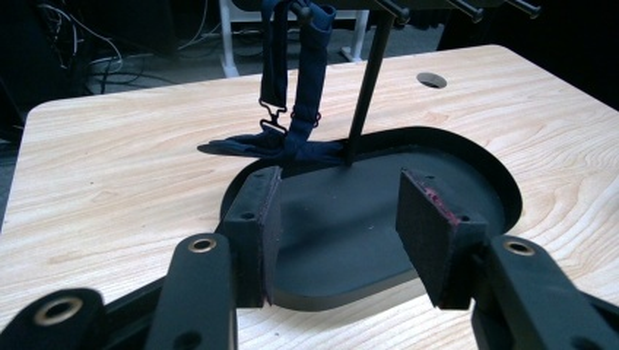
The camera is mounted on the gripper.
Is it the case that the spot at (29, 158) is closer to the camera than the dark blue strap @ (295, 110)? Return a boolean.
False
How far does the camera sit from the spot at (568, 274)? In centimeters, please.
28.8 centimeters.
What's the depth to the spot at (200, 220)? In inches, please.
11.4 inches.
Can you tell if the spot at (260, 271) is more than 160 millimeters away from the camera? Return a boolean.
False
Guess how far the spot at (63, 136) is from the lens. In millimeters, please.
345 millimeters.
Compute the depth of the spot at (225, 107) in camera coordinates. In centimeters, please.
41.0 centimeters.
